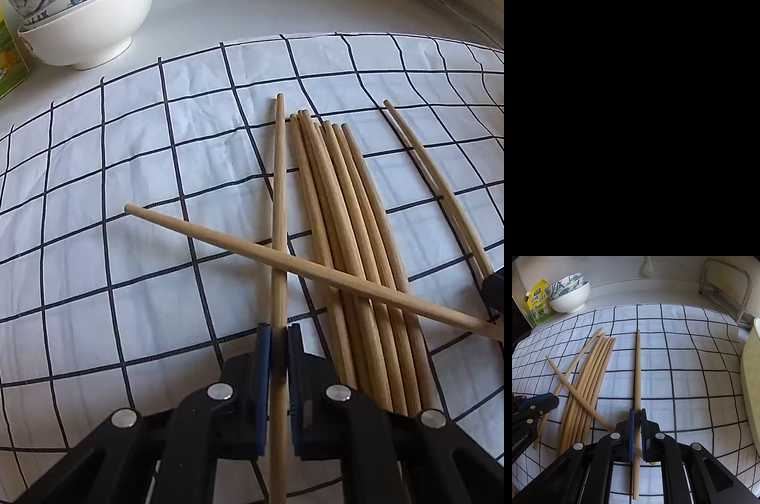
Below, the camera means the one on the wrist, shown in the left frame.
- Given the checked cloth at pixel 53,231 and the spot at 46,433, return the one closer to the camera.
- The spot at 46,433.
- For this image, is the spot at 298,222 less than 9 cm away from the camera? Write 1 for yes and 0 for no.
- 0
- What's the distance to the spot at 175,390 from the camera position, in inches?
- 4.9 in.
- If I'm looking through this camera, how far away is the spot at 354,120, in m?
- 0.181 m.
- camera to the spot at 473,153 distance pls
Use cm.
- 16.9 cm.
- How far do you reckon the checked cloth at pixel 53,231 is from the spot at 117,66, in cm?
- 17.1 cm.
